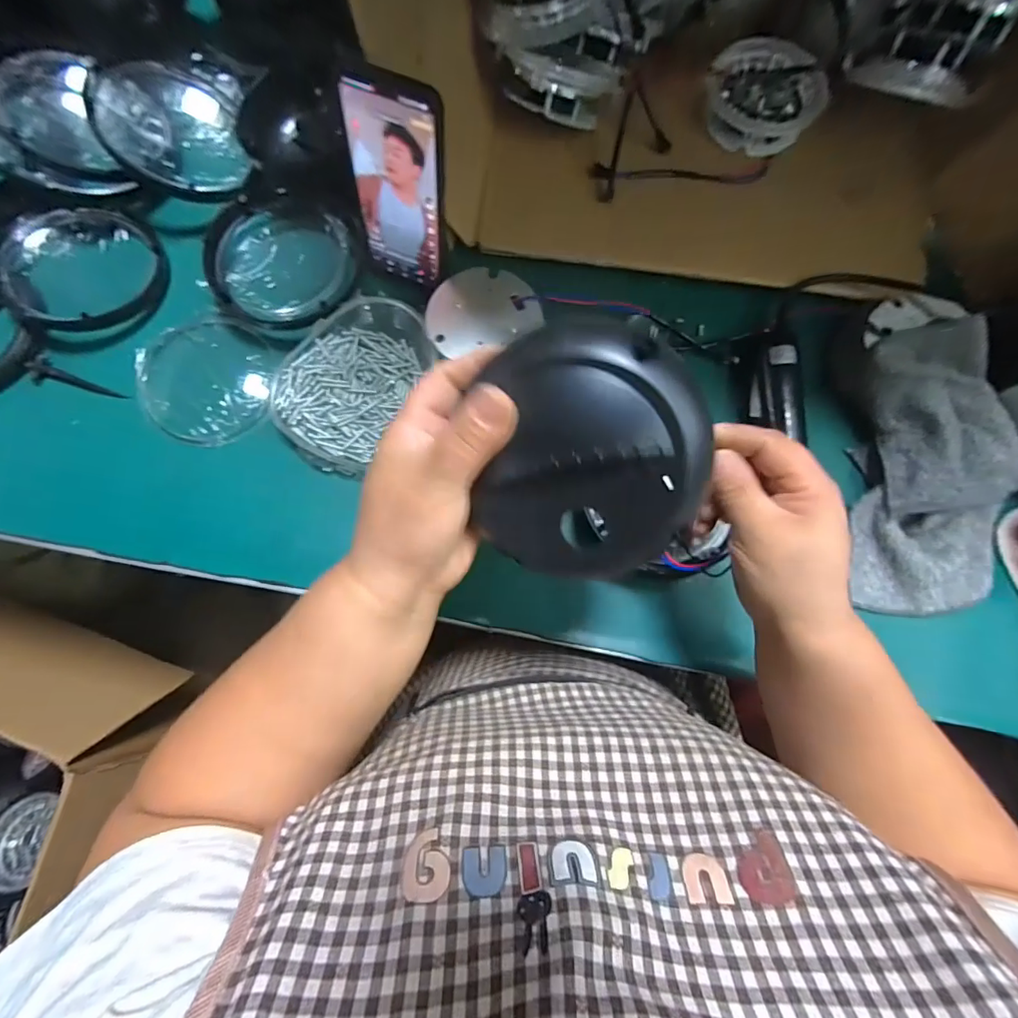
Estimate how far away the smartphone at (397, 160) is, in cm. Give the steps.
Edges: (388, 70), (391, 274)
Actual size parallel to the image plane ≈ 16.3 cm
Size in the image = √((391 − 388)² + (274 − 70)²) = 204 px
Focal length ≈ 490 px
Depth = focal length × actual size / size in the image = 490 × 16.3 / 204 = 39.2 cm
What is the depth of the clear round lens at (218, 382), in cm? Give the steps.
Edges: (135, 358), (282, 358)
Actual size parallel to the image plane ≈ 13.3 cm
Size in the image = 282 − 135 = 147 px
Depth = focal length × actual size / size in the image = 490 × 13.3 / 147 = 44.3 cm
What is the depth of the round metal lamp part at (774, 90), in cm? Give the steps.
Edges: (705, 97), (829, 97)
Actual size parallel to the image plane ≈ 12.5 cm
Size in the image = 829 − 705 = 124 px
Depth = focal length × actual size / size in the image = 490 × 12.5 / 124 = 49.4 cm
